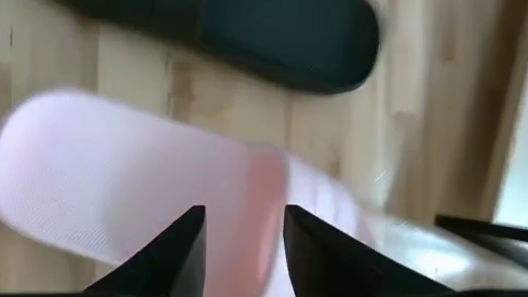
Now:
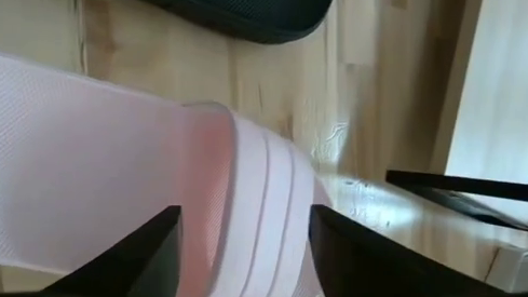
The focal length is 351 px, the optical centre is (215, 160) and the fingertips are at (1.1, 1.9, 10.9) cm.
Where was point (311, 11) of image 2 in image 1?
[359, 69]
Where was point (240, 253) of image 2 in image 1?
[284, 274]
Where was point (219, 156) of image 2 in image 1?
[274, 189]
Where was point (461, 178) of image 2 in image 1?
[511, 227]
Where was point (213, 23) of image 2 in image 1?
[273, 79]
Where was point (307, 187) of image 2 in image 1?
[349, 220]
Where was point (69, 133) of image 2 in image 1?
[157, 163]
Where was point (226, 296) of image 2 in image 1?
out of view
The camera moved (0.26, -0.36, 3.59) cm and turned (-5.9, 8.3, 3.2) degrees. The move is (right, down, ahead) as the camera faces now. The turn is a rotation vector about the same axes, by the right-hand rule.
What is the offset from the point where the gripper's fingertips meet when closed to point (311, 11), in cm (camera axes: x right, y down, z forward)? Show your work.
Same point in image 1: (359, 69)
Lens distortion: small
Corrected for the turn = (359, 69) rotated by (5.9, -8.3, -3.2) degrees = (300, 28)
Shift in y = 28 − 11 = 17 px
Pixels from centre = 28 − 160 = -132 px
Depth = (focal length × move down − pixels from centre × move ahead) ÷ shift = (351 × (-0.36) − (-132) × 3.59) ÷ 17 = (-126.36 − (-473.88)) ÷ 17 = 347.52 ÷ 17 = 20.4 cm
Right of the camera = (x − centre x) × depth ÷ focal length = (311 − 215) × 20.4 ÷ 351 = 5.6 cm
Down from the camera = (y − centre y) × depth ÷ focal length = (11 − 160) × 20.4 ÷ 351 = -8.7 cm
Offset = (right, down, depth) − fingertips = (5.6, -8.7, 20.4) − (1.1, 1.9, 10.9) = (4.5, -10.6, 9.5) cm
If I closed now, would that point be between the fingertips? no
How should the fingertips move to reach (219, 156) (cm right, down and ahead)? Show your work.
Same point in image 1: (274, 189)
Lens distortion: small
Corrected for the turn = (274, 189) rotated by (5.9, -8.3, -3.2) degrees = (223, 151)
Shift in y = 151 − 156 = -5 px, too small to triangulate
Depth by eye ≈ 15.2 cm
Right of the camera = (x − centre x) × depth ÷ focal length = (219 − 215) × 15.2 ÷ 351 = 0.2 cm
Down from the camera = (y − centre y) × depth ÷ focal length = (156 − 160) × 15.2 ÷ 351 = -0.2 cm
Offset = (right, down, depth) − fingertips = (0.2, -0.2, 15.2) − (1.1, 1.9, 10.9) = (-0.9, -2.1, 4.3) cm
If I closed now, would that point be between the fingertips? no
